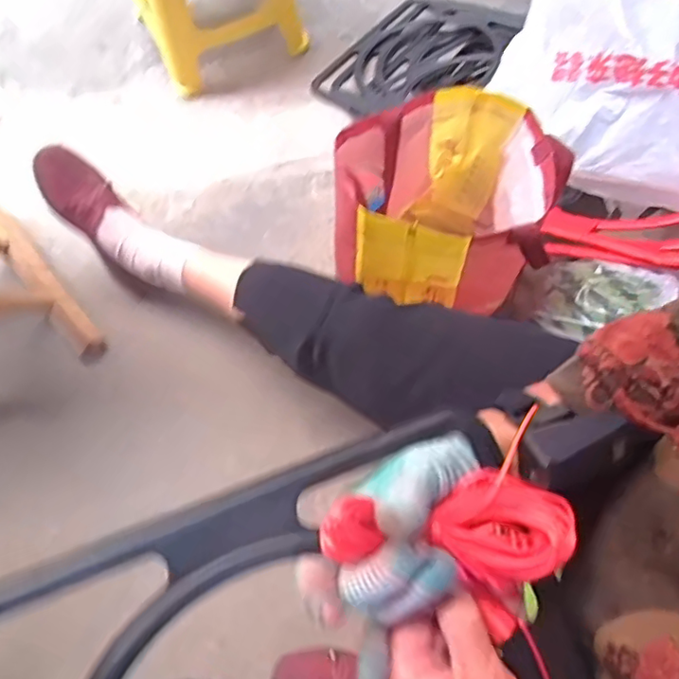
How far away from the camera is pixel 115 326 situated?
2.893 feet

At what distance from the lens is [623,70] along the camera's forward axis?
0.672 m

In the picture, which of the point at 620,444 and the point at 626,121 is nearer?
the point at 620,444

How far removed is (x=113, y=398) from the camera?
0.849 m

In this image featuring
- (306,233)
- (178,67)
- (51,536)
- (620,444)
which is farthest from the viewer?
(178,67)

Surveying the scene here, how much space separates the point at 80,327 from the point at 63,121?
498mm

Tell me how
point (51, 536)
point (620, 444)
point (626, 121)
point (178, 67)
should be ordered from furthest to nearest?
point (178, 67) → point (51, 536) → point (626, 121) → point (620, 444)

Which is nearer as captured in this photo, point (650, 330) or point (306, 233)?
point (650, 330)

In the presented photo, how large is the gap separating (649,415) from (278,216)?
677 millimetres

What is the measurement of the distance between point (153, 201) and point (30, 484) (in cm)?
46.2

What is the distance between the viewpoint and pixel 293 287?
725mm

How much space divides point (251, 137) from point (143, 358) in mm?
492

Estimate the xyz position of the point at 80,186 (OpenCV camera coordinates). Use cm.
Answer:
(-35.5, -21.1, 79.5)

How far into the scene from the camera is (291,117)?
41.81 inches

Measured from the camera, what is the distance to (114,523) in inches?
32.16

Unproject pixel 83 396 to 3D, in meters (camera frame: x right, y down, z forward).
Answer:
(-0.364, 0.079, 0.848)

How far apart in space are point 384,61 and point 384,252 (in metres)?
0.580

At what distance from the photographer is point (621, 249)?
27.99 inches

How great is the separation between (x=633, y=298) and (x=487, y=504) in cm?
43.1

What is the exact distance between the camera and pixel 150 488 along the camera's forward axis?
2.752 ft

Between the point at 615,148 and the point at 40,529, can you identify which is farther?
the point at 40,529

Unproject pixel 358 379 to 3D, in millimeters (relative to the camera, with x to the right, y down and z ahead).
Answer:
(20, 40, 613)

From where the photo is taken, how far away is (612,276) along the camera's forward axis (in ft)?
2.205
